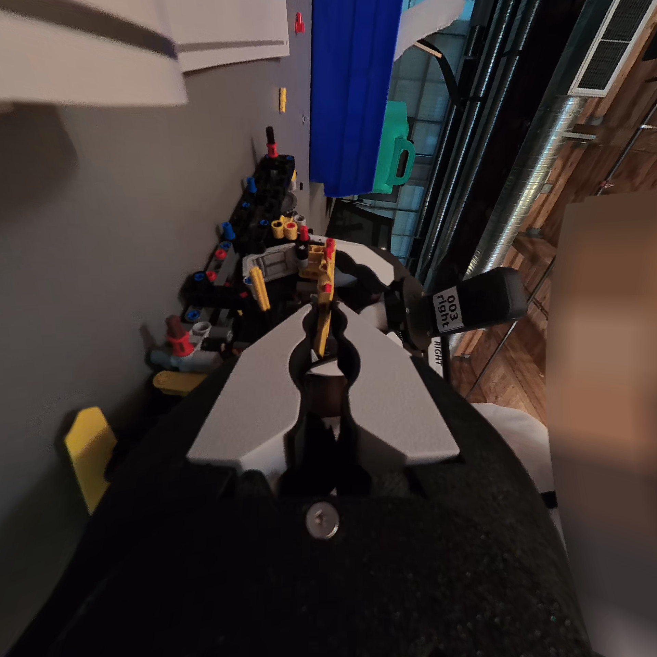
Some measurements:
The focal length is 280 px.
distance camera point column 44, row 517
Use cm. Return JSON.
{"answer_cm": 7.5}

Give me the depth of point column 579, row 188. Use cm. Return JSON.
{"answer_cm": 324.9}

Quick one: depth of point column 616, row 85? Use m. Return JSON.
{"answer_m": 2.892}

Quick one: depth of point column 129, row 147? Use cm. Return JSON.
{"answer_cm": 8.9}

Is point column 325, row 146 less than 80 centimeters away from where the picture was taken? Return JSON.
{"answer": true}

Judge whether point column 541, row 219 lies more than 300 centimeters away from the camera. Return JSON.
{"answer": true}

